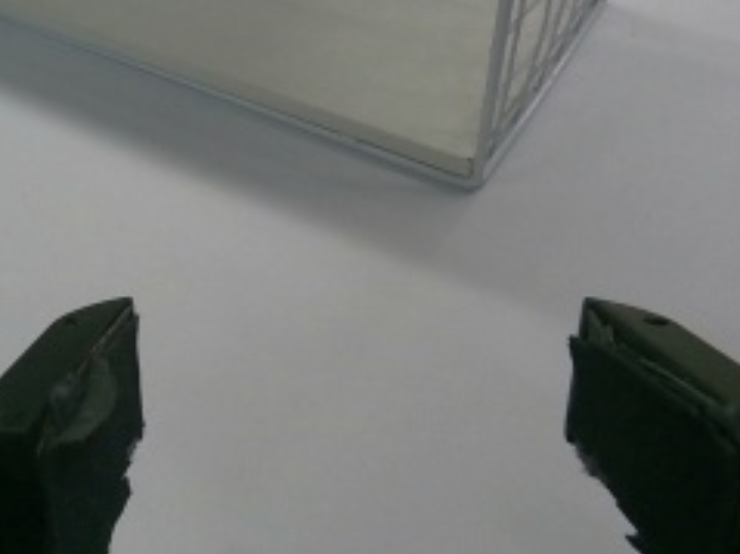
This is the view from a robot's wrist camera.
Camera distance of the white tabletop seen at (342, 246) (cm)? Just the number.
26.0

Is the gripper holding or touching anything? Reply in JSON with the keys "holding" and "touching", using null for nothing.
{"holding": null, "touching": null}

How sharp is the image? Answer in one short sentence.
The image is somewhat soft and grainy, with little fine detail.

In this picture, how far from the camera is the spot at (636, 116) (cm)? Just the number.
30.7

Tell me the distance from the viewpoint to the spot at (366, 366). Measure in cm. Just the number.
22.7

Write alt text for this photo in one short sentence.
Two dark, worn gripper fingers open above a pale surface, with the corner of a wire-sided container at the top.

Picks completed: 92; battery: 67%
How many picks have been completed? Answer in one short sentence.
92 picks have been completed.

